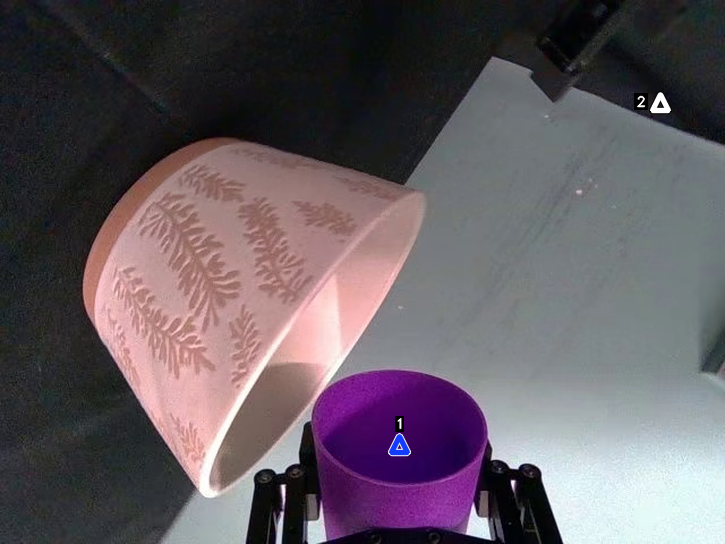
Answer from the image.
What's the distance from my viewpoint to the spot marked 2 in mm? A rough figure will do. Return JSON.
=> {"answer_mm": 643}
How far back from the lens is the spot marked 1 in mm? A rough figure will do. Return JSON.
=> {"answer_mm": 163}
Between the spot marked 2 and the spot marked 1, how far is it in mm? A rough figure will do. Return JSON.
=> {"answer_mm": 711}
